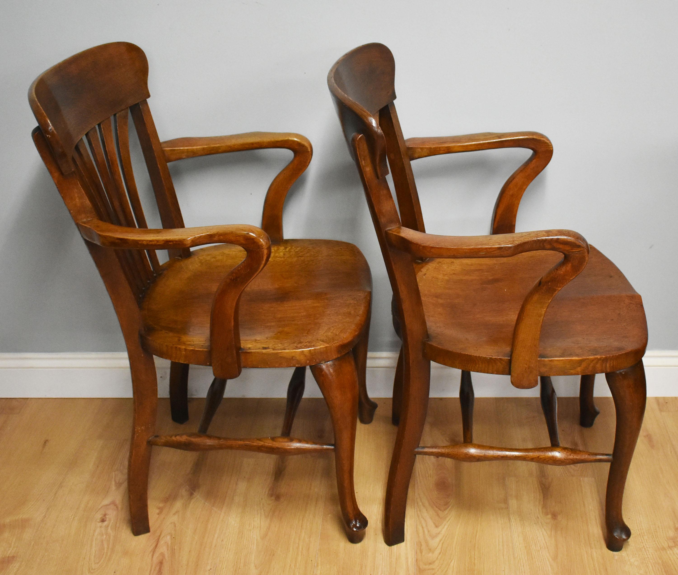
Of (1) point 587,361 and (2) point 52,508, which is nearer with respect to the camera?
(1) point 587,361

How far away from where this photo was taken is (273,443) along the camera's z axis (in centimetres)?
128

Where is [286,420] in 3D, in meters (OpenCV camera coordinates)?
(-0.12, 0.30, 1.49)

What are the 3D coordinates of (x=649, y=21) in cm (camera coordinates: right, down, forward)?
(66, -56, 139)

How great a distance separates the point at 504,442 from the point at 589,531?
0.31m

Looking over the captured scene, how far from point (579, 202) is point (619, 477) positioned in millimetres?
648

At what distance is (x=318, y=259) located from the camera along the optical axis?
4.71 ft

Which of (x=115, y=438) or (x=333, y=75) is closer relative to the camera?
(x=333, y=75)

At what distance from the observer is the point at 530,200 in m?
1.57

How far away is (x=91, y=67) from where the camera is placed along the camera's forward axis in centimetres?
123

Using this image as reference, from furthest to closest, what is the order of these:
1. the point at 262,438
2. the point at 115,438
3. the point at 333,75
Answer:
the point at 115,438
the point at 262,438
the point at 333,75

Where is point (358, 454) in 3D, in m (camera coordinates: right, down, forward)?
(0.05, 0.41, 1.62)

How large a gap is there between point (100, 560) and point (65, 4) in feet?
3.91

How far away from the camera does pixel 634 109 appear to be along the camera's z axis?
1468 millimetres

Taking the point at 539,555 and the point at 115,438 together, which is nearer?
the point at 539,555

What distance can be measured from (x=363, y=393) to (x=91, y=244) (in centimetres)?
80

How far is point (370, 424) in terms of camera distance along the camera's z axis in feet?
5.62

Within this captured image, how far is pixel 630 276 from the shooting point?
166 centimetres

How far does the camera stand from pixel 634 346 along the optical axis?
1123 millimetres

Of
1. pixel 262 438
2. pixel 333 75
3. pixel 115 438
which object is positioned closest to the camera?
pixel 333 75

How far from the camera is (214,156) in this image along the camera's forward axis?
5.13ft

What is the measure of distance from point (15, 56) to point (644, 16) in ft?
4.55

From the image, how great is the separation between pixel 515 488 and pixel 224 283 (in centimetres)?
86
